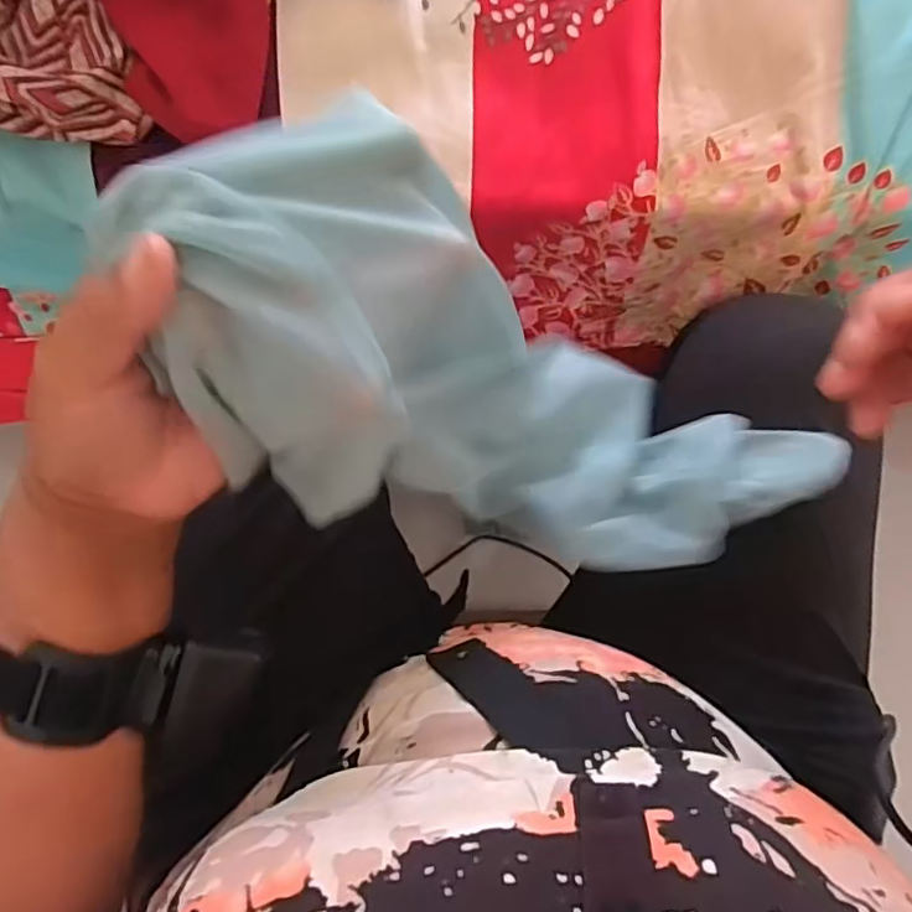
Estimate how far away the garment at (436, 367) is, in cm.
28.7
